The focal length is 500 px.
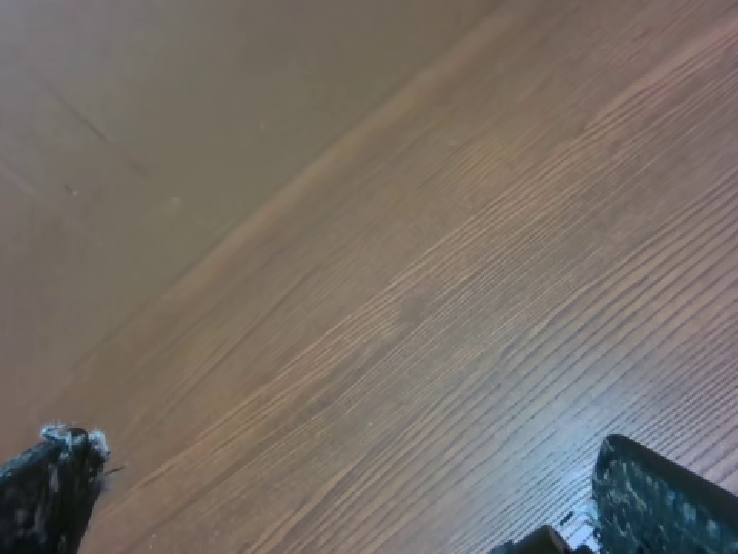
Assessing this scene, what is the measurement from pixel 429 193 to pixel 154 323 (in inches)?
20.60

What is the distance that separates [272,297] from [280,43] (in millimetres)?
386

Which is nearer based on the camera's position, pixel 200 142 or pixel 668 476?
pixel 668 476

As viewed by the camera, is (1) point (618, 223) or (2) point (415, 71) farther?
(2) point (415, 71)

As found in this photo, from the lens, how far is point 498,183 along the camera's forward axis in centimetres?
57.2

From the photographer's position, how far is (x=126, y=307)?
88.7 cm

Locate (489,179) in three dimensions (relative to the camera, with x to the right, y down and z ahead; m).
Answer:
(0.140, -0.114, 0.585)

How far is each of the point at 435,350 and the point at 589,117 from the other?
31.1cm

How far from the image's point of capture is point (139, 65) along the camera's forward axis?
700 mm

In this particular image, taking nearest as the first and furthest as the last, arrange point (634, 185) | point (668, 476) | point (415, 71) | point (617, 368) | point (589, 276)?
point (668, 476), point (617, 368), point (589, 276), point (634, 185), point (415, 71)

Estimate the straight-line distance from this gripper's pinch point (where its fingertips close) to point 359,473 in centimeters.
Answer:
38.1

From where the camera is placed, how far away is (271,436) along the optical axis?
0.536 metres

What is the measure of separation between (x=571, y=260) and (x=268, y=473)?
36.1 cm

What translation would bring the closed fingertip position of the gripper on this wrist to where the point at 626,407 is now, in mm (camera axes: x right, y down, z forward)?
(187, 58, 265)

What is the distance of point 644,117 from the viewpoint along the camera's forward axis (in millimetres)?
508

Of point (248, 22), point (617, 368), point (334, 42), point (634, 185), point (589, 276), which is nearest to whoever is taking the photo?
point (617, 368)

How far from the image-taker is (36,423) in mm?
869

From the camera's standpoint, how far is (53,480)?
0.077 meters

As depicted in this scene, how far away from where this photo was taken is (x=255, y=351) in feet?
2.095

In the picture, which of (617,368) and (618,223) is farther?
(618,223)

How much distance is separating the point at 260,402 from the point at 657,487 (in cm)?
53.9

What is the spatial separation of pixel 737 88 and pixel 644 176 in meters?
0.117

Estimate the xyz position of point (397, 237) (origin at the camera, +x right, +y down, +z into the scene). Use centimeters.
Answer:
(3.4, -4.8, 61.6)

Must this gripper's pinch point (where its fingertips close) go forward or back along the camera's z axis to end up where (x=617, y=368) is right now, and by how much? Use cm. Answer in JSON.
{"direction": "forward", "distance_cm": 28.5}

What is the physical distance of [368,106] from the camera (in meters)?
0.842

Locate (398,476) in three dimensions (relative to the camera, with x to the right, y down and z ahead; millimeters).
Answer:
(25, 170, 426)

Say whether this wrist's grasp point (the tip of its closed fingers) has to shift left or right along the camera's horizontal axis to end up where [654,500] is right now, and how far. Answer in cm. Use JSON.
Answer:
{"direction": "right", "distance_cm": 4.8}
